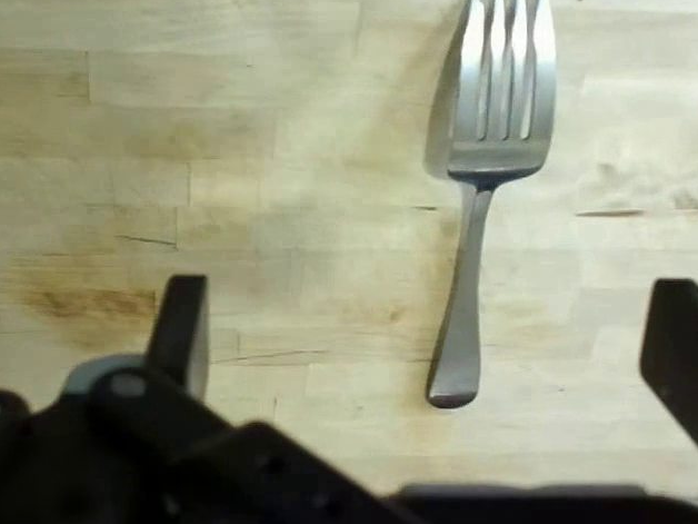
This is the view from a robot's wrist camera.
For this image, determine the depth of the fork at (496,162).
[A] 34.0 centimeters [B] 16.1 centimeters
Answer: [A]
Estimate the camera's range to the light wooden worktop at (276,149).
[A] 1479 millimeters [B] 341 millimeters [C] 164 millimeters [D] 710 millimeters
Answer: [B]
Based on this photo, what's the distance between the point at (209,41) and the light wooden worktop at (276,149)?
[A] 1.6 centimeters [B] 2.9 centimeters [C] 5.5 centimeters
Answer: [C]
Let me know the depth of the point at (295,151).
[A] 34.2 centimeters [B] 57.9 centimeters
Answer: [A]
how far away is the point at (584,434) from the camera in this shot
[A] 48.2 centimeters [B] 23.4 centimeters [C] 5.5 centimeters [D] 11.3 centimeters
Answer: [A]
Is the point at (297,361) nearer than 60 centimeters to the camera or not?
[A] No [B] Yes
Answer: [B]
